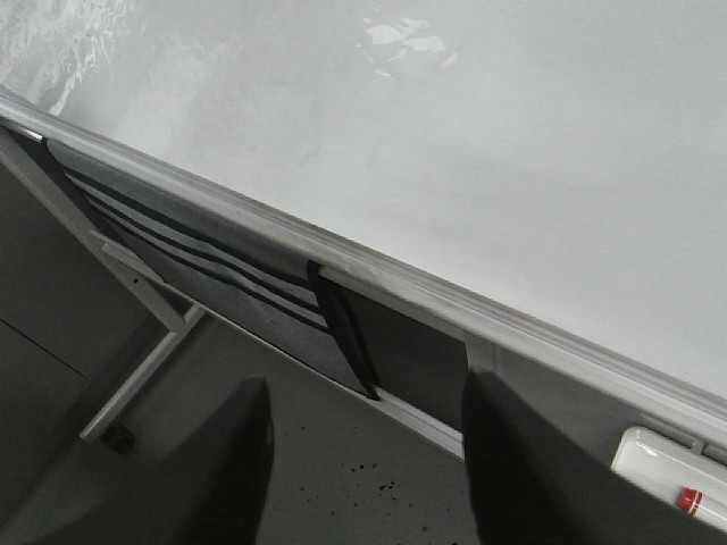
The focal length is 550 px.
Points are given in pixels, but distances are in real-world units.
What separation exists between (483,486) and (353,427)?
3.379 feet

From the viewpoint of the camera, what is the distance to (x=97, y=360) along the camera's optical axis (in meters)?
1.119

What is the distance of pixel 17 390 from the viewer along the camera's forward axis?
1010 millimetres

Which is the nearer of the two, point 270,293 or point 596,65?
point 596,65

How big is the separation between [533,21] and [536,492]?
19.8 cm

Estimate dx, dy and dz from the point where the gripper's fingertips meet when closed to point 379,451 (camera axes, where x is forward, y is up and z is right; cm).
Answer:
(93.5, -32.8, 2.1)

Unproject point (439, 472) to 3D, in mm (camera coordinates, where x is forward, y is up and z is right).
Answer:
(1006, -382, 127)

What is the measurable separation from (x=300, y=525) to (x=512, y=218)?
0.930 m

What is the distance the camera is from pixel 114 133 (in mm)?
395

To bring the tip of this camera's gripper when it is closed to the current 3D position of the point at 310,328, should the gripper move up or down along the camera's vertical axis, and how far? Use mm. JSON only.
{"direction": "down", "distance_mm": 36}

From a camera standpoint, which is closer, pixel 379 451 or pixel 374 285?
pixel 374 285

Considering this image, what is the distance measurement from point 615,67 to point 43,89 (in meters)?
0.411

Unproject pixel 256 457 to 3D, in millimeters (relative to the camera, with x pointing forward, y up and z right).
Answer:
(99, -35, -20)

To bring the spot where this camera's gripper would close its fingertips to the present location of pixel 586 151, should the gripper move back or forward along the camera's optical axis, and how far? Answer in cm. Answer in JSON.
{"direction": "forward", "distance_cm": 10.6}

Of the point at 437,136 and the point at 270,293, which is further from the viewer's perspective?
the point at 270,293

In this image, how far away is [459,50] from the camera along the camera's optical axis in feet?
0.794

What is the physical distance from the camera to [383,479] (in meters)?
1.022

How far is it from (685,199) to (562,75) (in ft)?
0.217

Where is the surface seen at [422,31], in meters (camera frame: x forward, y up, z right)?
(0.249, 0.102, 0.024)

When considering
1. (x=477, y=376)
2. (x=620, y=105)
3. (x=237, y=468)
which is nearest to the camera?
(x=237, y=468)

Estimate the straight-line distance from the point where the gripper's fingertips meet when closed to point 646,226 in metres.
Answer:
0.155

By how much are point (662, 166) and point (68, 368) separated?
3.698 ft

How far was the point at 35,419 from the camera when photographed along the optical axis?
107.0 centimetres

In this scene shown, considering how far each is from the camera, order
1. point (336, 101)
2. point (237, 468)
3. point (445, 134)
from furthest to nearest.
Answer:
1. point (336, 101)
2. point (445, 134)
3. point (237, 468)

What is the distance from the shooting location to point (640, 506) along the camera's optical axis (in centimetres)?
6.8

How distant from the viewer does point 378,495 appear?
1.008 m

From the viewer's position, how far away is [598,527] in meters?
0.063
